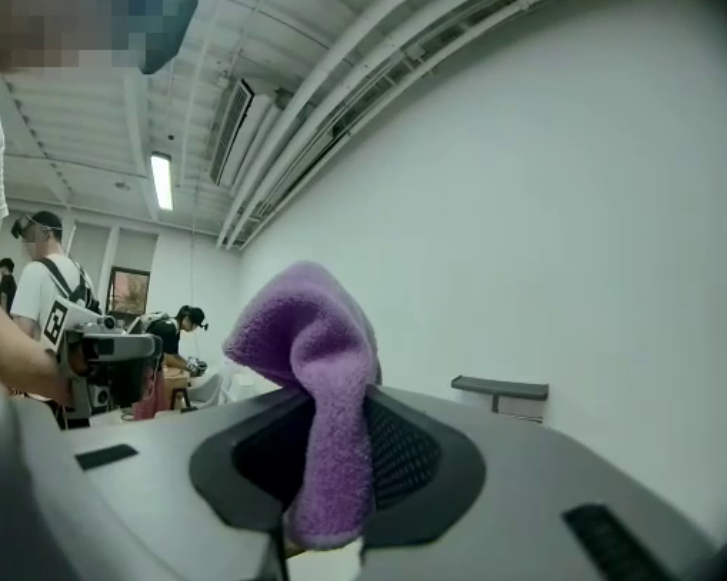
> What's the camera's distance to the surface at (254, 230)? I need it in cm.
That's 272.7 cm.
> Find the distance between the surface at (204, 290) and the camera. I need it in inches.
It's about 115.5 in away.
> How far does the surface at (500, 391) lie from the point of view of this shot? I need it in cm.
Depth: 51.5 cm.
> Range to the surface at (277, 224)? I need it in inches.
It's roughly 84.5 in from the lens.
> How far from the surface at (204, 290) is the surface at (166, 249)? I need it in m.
Somewhere around 0.961 m.
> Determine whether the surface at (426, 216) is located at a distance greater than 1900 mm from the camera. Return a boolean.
false
